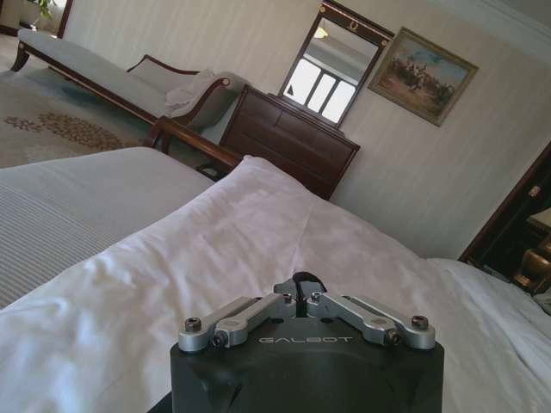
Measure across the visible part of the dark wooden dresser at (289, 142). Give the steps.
True span ≈ 109.3 cm
Opposite edges: (233, 113), (344, 170)
Span in pixels = √((344 − 233)² + (170 − 113)²) = 125 px
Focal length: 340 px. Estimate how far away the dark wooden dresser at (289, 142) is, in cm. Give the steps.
Depth = focal length × true span / span in pixels = 340 × 109.3 / 125 = 297.3 cm
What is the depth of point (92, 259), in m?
0.512
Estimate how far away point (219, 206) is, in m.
0.900
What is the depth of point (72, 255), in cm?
71.6
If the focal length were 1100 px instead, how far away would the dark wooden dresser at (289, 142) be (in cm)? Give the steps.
Depth = focal length × true span / span in pixels = 1100 × 109.3 / 125 = 961.8 cm
